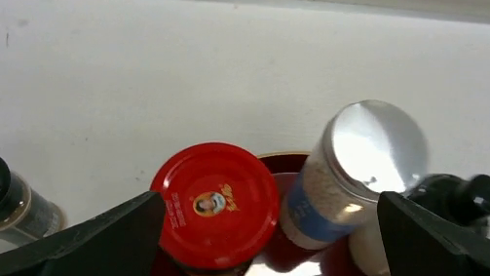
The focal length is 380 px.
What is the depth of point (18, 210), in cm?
23.0
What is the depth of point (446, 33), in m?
0.47
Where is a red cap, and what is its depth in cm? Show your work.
Pixel: (217, 191)
Opposite edges: (207, 144), (227, 267)
Span in pixels = sqrt((227 - 207)**2 + (267 - 144)**2) = 125 px
Real span ~ 6.4 cm
Distance = focal length * real span / span in pixels = 380 * 6.4 / 125 = 19.5 cm
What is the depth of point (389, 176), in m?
0.20
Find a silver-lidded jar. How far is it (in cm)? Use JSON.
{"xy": [369, 152], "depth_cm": 20.2}
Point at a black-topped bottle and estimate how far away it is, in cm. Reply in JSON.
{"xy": [14, 214], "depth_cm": 22.8}
